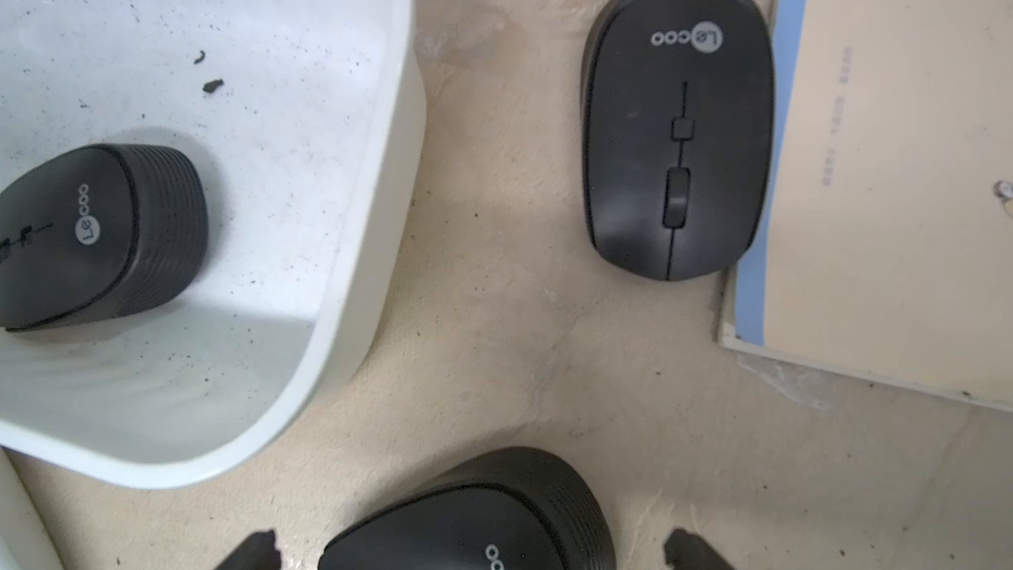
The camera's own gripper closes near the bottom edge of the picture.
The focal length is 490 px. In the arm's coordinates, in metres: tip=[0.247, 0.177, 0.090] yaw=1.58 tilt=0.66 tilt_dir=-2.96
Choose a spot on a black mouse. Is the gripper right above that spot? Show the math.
Black mouse: at (677, 56)
Spot straight below the gripper: (499, 507)
Gap right in the image ~ 0.056 m
Gap up in the image ~ 0.126 m
Image right, in the arm's axes = (cos(yaw), sin(yaw)) = (cos(1.58), sin(1.58)) = (-0.009, 1.000)
Image up, in the arm's axes = (-sin(yaw), cos(yaw)) = (-1.000, -0.009)
Move = gap right * image right + gap up * image up = 0.056 * (-0.009, 1.000) + 0.126 * (-1.000, -0.009) = (-0.127, 0.055) m
New position = tip + move = (0.247, 0.177) + (-0.127, 0.055) = (0.120, 0.232) m
Distance to move = sqrt((-0.127)**2 + 0.055**2) = 0.138 m
Lined up (within 0.02 m)? 0.138 >= 0.02, so no
